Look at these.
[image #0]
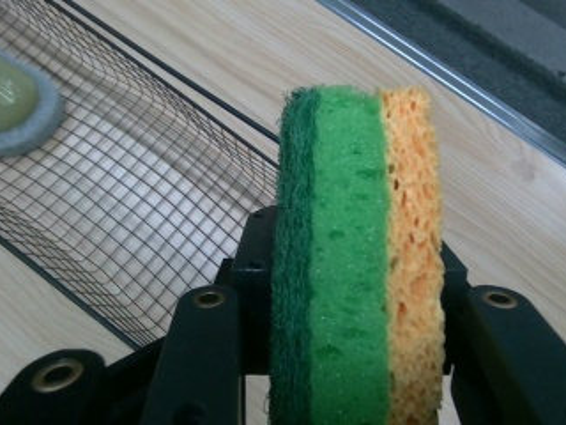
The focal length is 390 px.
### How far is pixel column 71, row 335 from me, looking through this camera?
Around 29.2 cm

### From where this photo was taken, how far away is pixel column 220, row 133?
Around 35.0 cm

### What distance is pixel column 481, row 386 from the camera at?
Around 6.4 cm

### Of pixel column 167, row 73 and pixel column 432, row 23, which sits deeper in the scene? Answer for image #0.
Pixel column 432, row 23

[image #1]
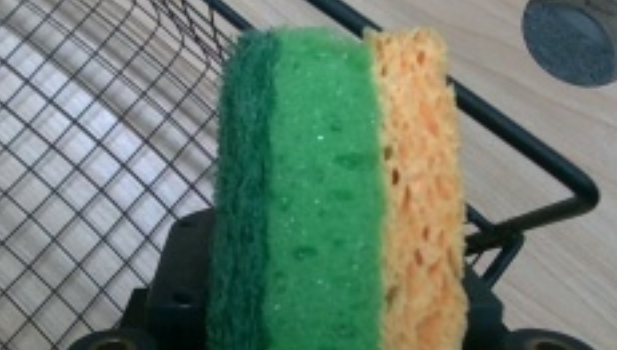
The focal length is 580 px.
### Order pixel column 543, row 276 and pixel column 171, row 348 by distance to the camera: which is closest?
Pixel column 171, row 348

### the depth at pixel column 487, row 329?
Around 7.5 cm

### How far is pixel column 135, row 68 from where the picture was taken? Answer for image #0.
Around 36.3 cm

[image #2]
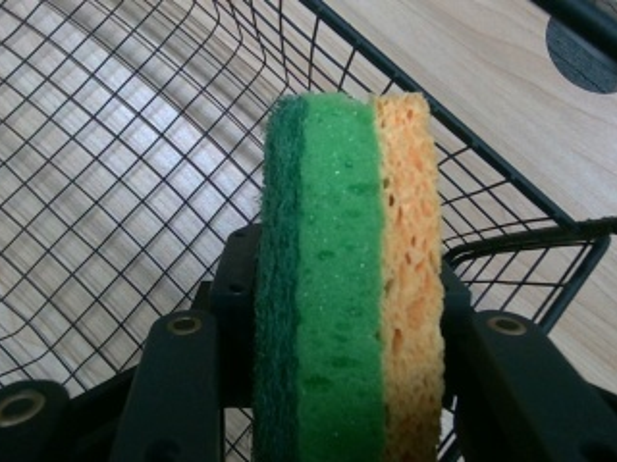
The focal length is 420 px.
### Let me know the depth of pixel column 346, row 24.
Around 10.1 cm

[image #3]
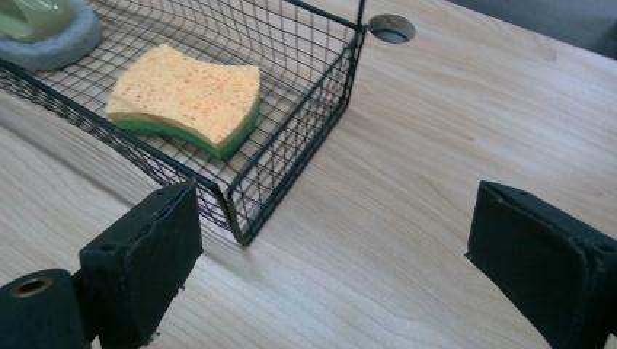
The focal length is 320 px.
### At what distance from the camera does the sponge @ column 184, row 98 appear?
Around 22.1 cm

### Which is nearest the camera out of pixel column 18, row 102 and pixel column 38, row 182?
Pixel column 38, row 182

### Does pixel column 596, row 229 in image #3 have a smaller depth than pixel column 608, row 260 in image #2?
No

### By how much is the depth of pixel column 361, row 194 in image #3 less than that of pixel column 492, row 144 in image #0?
14.8 cm

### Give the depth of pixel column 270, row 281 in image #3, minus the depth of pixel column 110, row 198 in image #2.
2.6 cm

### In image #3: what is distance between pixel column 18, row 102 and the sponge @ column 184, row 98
Around 14.7 cm

